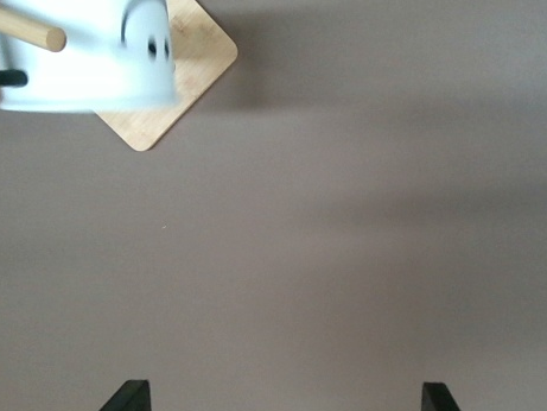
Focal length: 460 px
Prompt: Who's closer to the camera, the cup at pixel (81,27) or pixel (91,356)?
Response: The cup at pixel (81,27).

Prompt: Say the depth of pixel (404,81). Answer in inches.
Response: ~19.7 in.

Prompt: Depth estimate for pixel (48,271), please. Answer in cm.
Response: ~58.3 cm.

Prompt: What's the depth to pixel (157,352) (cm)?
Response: ~59.8 cm.

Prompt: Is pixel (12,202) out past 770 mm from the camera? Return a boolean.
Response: False

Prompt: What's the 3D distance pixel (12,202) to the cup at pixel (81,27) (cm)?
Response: ~40.6 cm.

